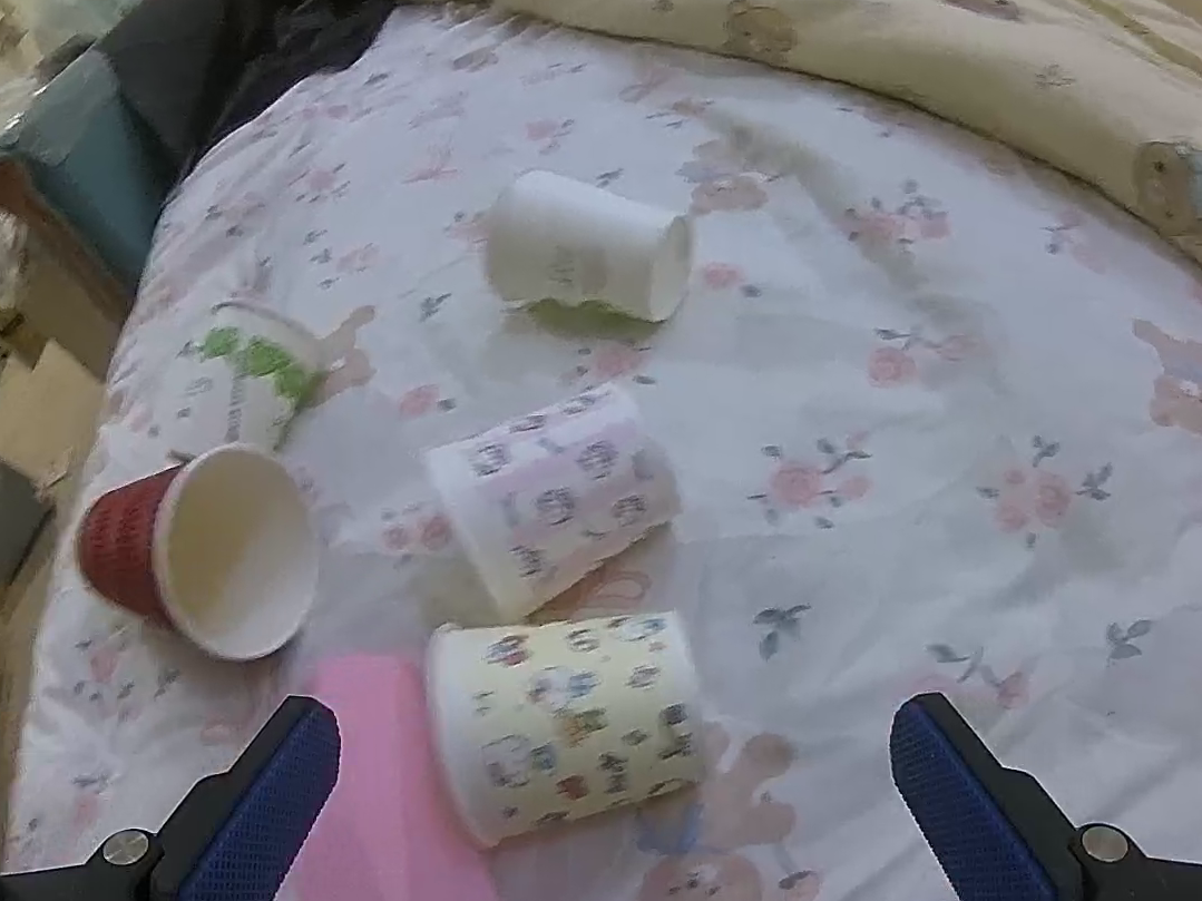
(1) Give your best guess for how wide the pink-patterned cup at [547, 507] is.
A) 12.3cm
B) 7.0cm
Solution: B
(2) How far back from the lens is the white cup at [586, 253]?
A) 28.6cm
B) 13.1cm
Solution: A
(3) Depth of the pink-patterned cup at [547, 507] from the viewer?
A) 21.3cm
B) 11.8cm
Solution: A
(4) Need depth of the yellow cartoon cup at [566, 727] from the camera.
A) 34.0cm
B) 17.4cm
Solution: B
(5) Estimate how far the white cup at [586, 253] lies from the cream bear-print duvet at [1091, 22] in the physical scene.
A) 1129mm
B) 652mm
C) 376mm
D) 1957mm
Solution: C
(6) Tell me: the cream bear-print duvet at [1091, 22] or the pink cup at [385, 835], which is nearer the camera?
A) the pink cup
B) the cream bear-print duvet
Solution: A
